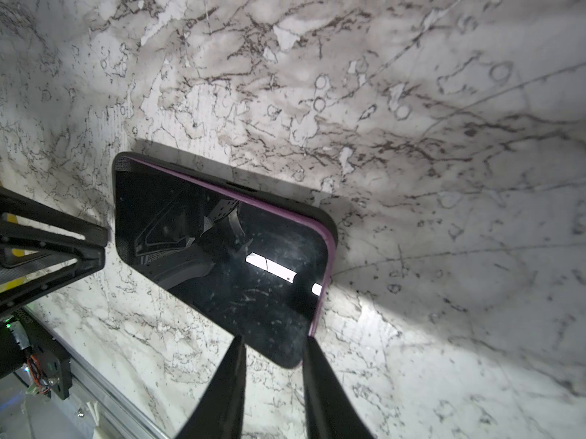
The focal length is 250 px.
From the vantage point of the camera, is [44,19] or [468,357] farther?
[44,19]

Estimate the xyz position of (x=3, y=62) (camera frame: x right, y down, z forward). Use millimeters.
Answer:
(-262, -134, 198)

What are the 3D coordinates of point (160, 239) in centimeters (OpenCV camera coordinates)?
(-8.0, 1.1, 14.2)

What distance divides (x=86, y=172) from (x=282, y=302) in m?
0.187

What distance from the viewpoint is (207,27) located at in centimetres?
11.7

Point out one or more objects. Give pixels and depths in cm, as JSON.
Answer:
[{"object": "phone", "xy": [230, 258], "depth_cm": 12.3}]

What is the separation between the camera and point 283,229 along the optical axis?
0.109 metres

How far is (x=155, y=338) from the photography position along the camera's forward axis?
0.636ft

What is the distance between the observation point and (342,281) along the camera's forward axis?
0.121 metres

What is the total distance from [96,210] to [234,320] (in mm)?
153

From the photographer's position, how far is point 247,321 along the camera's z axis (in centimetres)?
12.8

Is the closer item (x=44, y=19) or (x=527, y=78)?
(x=527, y=78)

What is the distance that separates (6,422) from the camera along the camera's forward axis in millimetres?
473

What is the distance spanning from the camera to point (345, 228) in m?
0.114

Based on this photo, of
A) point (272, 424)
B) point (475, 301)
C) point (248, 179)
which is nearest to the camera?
point (475, 301)

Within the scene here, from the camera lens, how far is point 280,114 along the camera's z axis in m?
0.113

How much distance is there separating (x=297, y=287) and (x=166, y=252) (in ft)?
0.273

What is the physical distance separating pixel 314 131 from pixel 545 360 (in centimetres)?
11.8
